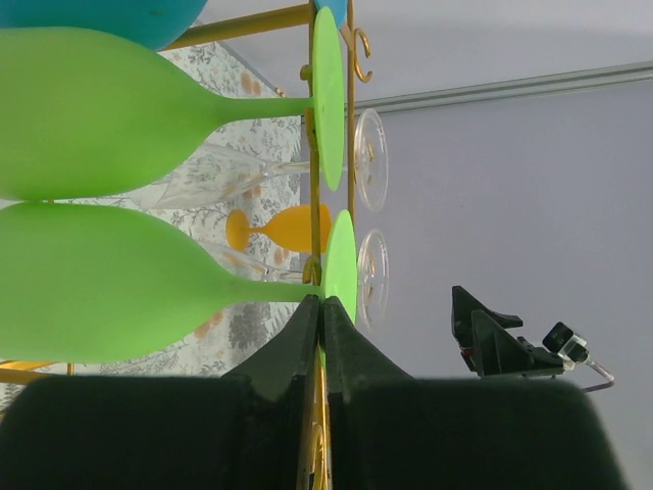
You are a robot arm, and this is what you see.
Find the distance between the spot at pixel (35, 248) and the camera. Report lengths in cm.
Roughly 13.8 centimetres.
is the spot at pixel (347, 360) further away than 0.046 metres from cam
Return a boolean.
True
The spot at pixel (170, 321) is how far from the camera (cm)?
Roughly 14.4 centimetres.
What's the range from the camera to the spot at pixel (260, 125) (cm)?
Roughly 80.9 centimetres.
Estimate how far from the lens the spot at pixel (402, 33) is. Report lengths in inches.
Roughly 26.8 inches.
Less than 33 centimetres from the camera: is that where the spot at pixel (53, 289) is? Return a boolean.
True
